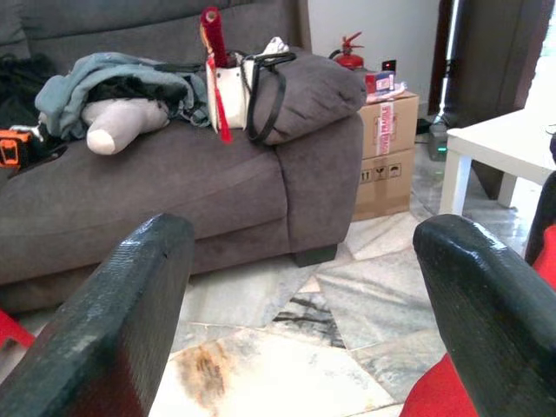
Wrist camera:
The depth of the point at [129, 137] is 0.805 m.
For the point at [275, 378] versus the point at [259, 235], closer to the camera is the point at [275, 378].
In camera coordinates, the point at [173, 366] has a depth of 0.855 m.
